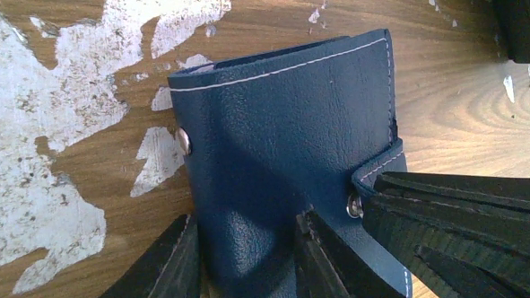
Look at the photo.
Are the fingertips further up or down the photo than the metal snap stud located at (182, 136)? down
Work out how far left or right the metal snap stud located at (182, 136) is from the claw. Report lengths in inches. 0.6 in left
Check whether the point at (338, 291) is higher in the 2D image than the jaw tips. no
